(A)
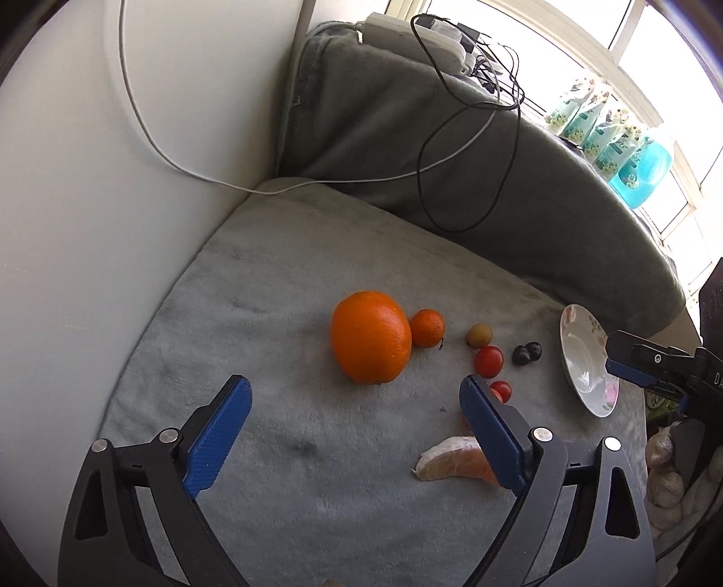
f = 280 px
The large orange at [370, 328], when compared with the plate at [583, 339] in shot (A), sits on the left.
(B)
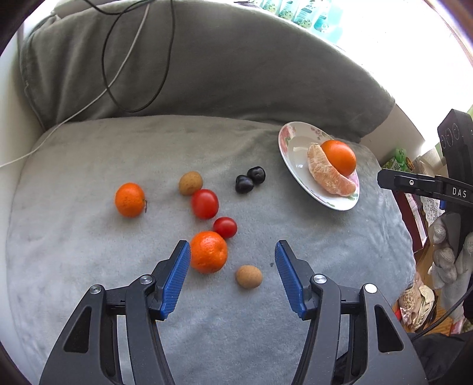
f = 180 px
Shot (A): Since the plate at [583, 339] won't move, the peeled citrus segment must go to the right in the image to meet it.
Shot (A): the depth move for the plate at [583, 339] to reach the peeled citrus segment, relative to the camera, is closer
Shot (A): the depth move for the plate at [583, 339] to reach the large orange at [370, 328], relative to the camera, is closer
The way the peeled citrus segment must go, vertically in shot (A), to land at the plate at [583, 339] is up.
